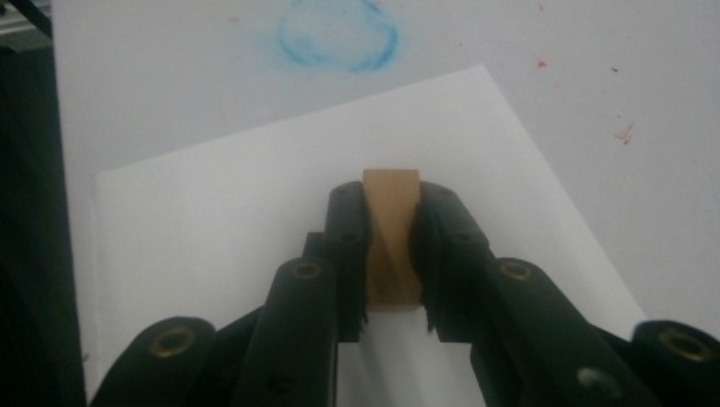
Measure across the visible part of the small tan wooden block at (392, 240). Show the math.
Real span: about 3.7 cm
Edge pixels: (391, 170), (393, 309)
Span in pixels = sqrt((393 - 391)^2 + (309 - 170)^2) = 139 px
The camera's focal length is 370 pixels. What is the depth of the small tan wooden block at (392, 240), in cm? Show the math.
Depth = focal length * real span / span in pixels = 370 * 3.7 / 139 = 9.8 cm
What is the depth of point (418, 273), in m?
0.09
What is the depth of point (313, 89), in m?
0.14
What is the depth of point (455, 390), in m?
0.10
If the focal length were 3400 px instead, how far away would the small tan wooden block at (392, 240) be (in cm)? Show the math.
Depth = focal length * real span / span in pixels = 3400 * 3.7 / 139 = 90.5 cm
